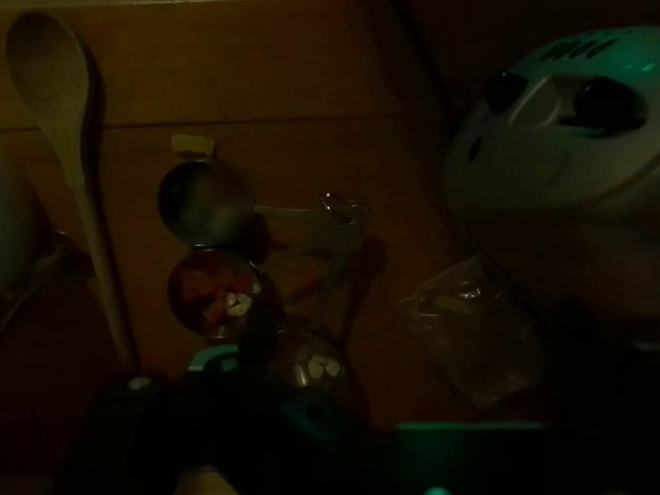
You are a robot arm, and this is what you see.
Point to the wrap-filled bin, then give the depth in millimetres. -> I can't tell, because I don't see any wrap-filled bin.
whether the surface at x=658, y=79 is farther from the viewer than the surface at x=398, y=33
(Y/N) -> N
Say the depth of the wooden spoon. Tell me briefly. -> Roughly 347 mm from the viewpoint.
